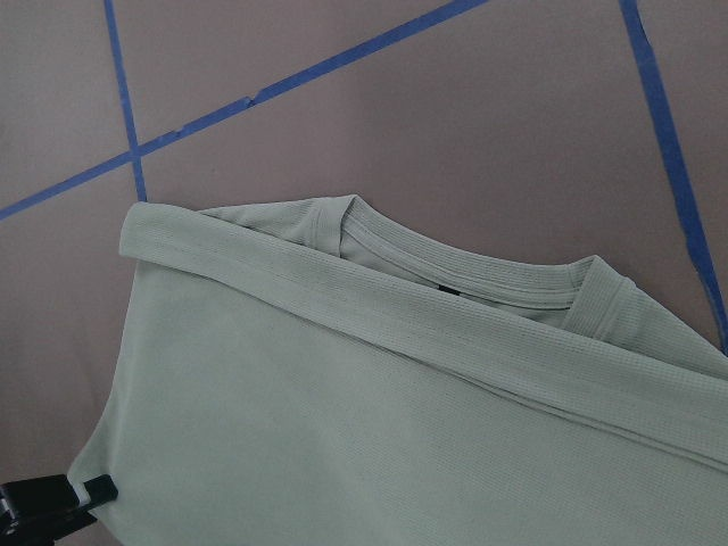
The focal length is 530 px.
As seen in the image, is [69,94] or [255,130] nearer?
[255,130]

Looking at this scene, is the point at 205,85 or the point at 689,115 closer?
the point at 689,115

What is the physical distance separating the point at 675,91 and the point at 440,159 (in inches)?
5.42

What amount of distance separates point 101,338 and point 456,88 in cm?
36.9

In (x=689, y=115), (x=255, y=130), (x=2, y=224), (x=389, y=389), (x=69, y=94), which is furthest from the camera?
(x=2, y=224)

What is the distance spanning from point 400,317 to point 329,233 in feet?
0.265

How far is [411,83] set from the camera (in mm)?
357

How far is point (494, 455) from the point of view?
32.8 centimetres

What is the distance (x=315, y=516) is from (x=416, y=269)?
19.3 centimetres

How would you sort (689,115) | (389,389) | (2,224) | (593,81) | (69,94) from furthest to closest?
(2,224) → (69,94) → (389,389) → (593,81) → (689,115)

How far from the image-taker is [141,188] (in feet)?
1.497

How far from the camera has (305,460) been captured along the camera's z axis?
1.251 ft

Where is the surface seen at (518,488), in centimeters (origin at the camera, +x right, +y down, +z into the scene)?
(9.4, 13.4, 32.3)

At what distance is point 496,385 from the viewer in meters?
0.327

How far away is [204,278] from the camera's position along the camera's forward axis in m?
0.426

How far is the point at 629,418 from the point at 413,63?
260 millimetres

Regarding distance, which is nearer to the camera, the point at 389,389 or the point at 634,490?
the point at 634,490

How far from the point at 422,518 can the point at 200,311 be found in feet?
0.752

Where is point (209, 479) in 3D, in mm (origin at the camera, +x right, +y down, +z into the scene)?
(-123, 164, 415)

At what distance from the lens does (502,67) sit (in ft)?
1.093

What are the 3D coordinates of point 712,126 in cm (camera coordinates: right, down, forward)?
(19.0, -7.9, 28.6)

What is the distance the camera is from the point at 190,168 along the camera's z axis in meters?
0.434

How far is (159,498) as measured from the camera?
1.424ft
